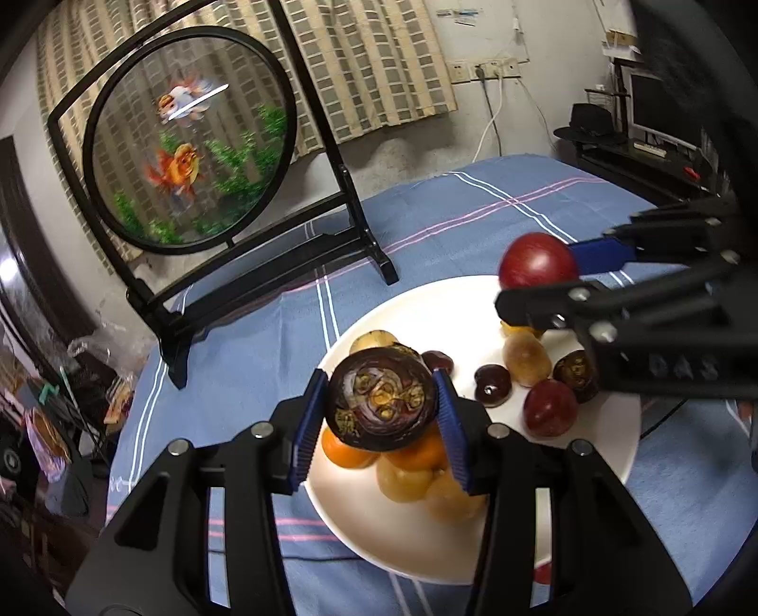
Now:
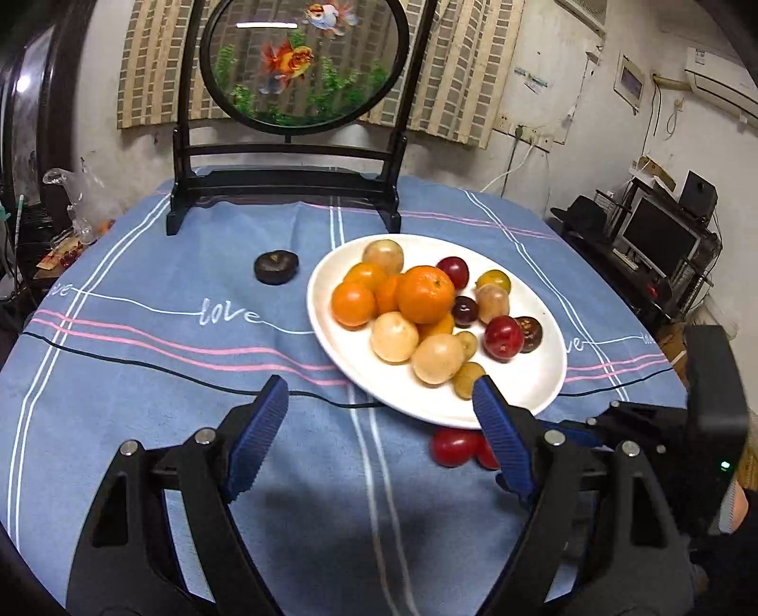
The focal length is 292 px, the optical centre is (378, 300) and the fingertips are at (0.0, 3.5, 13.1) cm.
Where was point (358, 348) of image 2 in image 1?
[370, 491]
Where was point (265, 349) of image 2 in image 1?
[286, 521]
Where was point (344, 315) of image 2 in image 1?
[344, 462]
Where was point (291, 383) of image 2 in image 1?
[319, 550]
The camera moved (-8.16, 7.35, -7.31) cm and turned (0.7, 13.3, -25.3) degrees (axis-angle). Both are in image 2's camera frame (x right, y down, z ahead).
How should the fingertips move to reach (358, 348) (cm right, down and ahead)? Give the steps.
Match in image 1: (370, 491)
Lens distortion: too large to triangulate
Estimated depth ~ 23.3 cm
Right of the camera = (x - centre x) * depth / focal length = (358 - 378) * 23.3 / 292 = -1.6 cm
Down from the camera = (y - centre y) * depth / focal length = (348 - 300) * 23.3 / 292 = 3.8 cm
From the fingertips = (right, down, depth) - fingertips = (-1.6, 3.8, 23.3) - (0.0, 3.5, 13.1) = (-1.6, 0.3, 10.2) cm
Would the fingertips close on that exact spot? no
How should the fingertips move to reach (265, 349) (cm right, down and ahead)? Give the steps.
Match in image 1: (286, 521)
Lens distortion: too large to triangulate
Estimated depth ~ 20.8 cm
Right of the camera ~ -8.7 cm
Down from the camera ~ 3.8 cm
From the fingertips = (right, down, depth) - fingertips = (-8.7, 3.8, 20.8) - (0.0, 3.5, 13.1) = (-8.7, 0.3, 7.7) cm
Would the fingertips close on that exact spot? no
